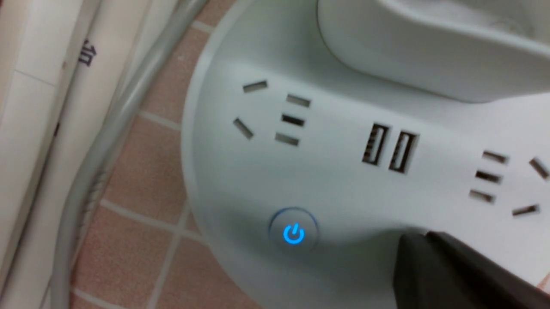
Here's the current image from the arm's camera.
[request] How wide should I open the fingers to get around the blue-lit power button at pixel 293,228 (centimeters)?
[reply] 1.5 cm
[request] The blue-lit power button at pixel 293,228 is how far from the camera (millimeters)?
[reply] 124 mm
